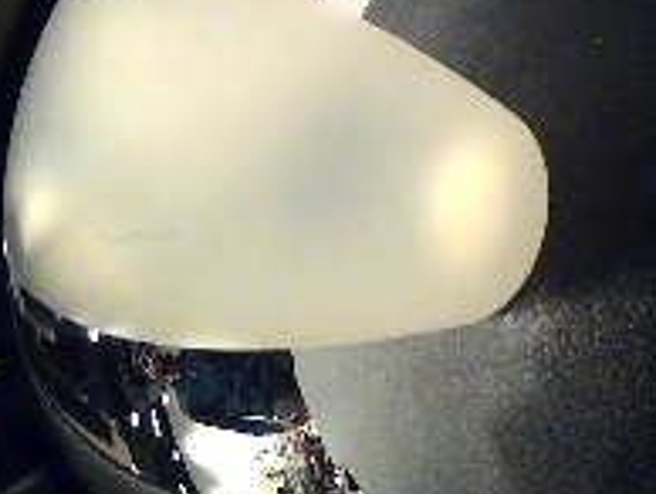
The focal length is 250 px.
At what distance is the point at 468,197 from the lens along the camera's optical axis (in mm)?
36

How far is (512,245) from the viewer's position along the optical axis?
0.049 m

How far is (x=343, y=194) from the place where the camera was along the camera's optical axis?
0.028m

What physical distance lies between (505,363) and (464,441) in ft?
0.137

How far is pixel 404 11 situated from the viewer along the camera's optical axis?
21.8cm

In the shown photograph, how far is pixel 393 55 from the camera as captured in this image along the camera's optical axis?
0.109 feet

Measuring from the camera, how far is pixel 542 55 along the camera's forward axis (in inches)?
1.96

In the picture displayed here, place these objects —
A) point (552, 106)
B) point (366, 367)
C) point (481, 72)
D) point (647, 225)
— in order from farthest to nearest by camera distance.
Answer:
point (366, 367)
point (481, 72)
point (552, 106)
point (647, 225)

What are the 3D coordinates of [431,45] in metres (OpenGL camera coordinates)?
(0.055, 0.137, -0.135)

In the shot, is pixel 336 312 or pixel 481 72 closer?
pixel 336 312

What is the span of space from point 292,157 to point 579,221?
6.3 centimetres

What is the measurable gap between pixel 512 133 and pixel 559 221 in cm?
2.7

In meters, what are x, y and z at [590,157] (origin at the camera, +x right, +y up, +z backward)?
(0.060, 0.021, -0.037)

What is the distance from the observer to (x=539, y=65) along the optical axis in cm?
5.1

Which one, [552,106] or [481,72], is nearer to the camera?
[552,106]

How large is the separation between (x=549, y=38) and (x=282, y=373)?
211.4cm

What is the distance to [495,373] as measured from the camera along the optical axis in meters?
0.065

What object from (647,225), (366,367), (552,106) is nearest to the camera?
(647,225)

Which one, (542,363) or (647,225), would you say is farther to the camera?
(542,363)

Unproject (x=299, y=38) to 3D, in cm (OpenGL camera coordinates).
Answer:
(-0.6, 2.1, -2.4)

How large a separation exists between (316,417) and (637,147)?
47.1 centimetres

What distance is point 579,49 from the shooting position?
35 mm

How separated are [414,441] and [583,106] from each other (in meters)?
0.158
